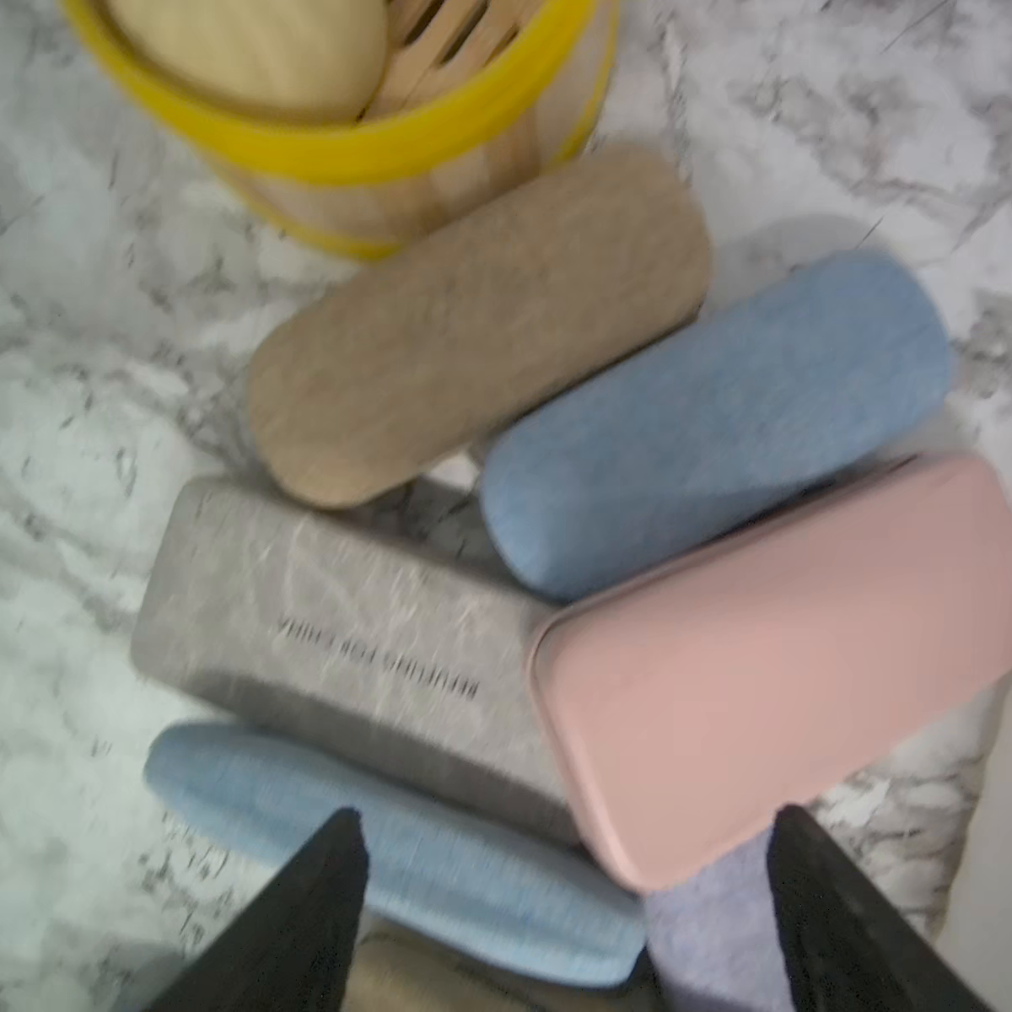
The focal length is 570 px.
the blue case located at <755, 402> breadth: 5.8 cm
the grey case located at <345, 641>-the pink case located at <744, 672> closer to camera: The pink case
